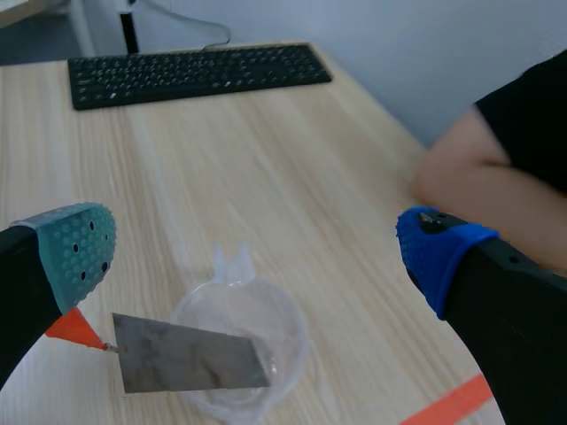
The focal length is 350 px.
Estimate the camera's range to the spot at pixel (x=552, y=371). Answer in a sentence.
Measured from the camera, the spot at pixel (x=552, y=371) is 6.1 cm away.

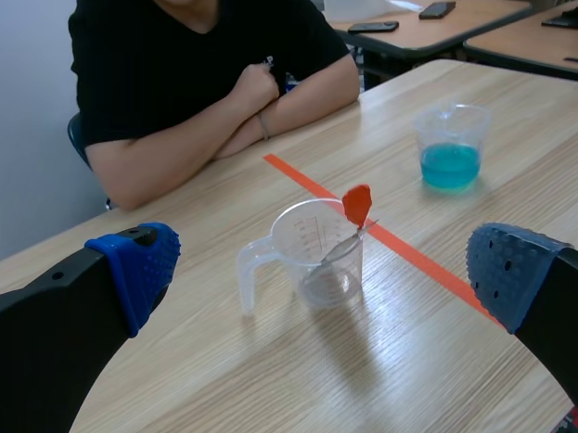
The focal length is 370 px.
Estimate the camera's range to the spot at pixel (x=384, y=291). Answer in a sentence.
Measured from the camera, the spot at pixel (x=384, y=291) is 38.8 cm away.

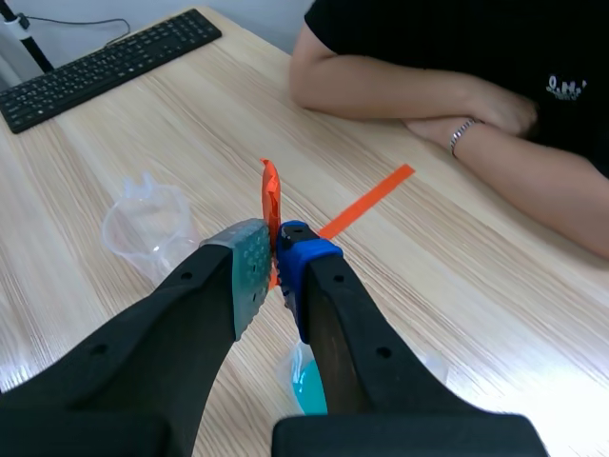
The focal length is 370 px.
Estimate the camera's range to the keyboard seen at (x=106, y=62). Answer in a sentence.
Measured from the camera, the keyboard seen at (x=106, y=62) is 70.6 cm away.

